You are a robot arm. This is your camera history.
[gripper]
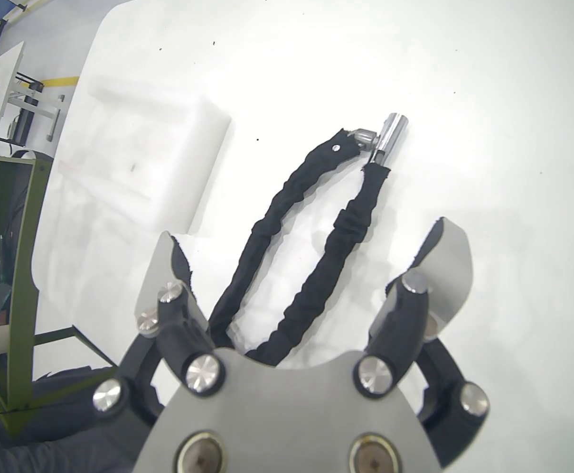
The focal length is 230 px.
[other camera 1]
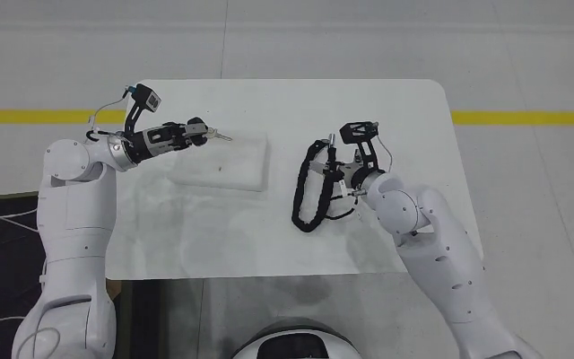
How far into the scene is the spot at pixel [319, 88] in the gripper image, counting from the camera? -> 9.0 inches.
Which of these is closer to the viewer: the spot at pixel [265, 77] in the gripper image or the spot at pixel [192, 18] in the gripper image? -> The spot at pixel [265, 77] in the gripper image.
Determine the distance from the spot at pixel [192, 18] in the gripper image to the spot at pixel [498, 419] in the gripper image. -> 22.8 inches.
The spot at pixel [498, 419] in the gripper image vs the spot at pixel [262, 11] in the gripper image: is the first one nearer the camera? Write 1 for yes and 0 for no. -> 1
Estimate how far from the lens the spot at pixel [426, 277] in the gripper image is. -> 3.3 inches.
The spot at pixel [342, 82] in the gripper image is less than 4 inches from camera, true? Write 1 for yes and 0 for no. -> 0
